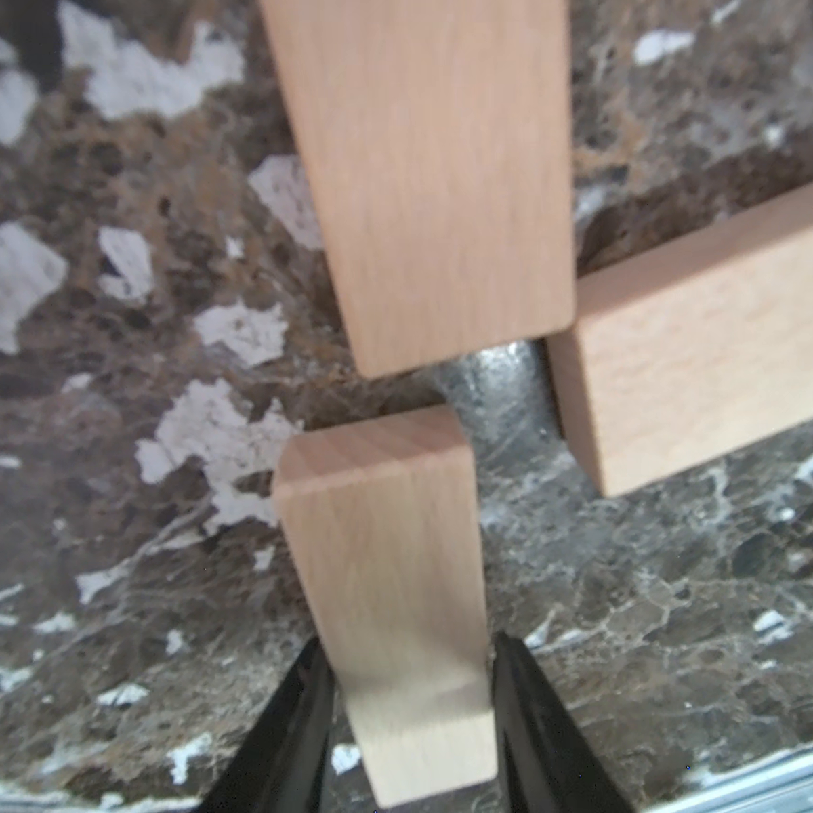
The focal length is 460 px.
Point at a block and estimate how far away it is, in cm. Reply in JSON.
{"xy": [375, 486], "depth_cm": 6.5}
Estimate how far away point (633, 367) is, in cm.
6.1
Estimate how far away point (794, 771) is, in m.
0.163
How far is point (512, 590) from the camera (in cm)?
10.0
